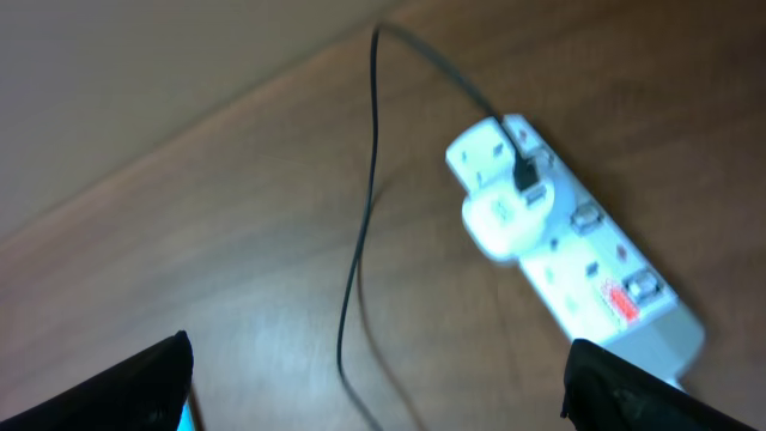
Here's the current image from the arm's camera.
What's the horizontal offset of the white plug from the tool tip in this view (millimeters)? Answer in JSON. Count right as positive.
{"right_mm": 79}
left or right to line up w/ the socket? Answer in JSON.
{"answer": "right"}
Tell me the along-axis distance from the gripper's tips to the white plug. Report lengths in millimeters. Answer in JSON.
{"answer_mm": 151}
How far in front of the end effector tip, along its axis, is the socket (millimeters)? Answer in JSON.
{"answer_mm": 148}
